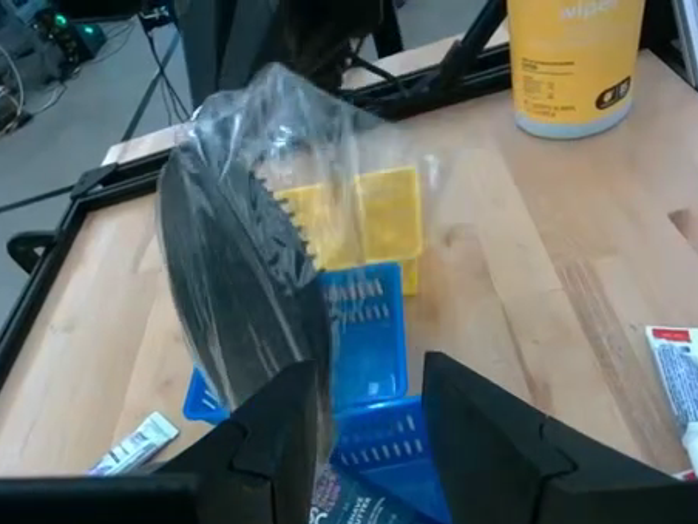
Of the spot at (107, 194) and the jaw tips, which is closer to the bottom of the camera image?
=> The jaw tips are nearer the bottom of the camera image than the spot at (107, 194).
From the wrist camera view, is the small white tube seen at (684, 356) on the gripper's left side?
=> no
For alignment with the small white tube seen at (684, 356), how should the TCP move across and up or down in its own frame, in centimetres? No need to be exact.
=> Shift 21 centimetres right and 9 centimetres down.
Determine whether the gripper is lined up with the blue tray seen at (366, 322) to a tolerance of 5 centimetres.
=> no
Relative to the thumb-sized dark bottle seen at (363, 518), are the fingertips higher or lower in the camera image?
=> The fingertips are higher in the camera image.
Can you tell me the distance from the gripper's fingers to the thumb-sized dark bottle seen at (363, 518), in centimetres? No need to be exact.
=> The gap is 18 centimetres.
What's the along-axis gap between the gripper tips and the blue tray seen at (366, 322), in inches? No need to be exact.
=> It's 11 inches.
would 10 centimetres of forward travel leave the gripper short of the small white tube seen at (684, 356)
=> yes
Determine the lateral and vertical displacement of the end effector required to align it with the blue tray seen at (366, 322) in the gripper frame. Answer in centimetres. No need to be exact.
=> Shift 3 centimetres right and 11 centimetres down.
